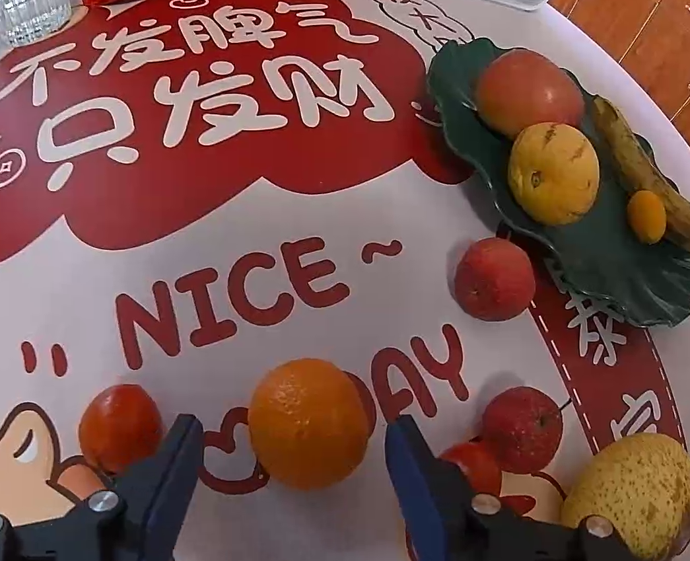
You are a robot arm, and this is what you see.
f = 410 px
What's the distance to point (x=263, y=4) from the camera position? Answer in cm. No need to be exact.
approx. 28 cm
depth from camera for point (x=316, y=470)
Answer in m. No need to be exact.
approx. 0.10 m
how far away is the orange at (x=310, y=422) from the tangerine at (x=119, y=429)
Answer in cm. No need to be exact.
approx. 6 cm
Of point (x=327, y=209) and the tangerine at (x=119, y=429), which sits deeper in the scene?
point (x=327, y=209)
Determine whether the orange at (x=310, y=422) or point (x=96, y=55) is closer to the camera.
the orange at (x=310, y=422)
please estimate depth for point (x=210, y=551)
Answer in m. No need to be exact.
approx. 0.11 m
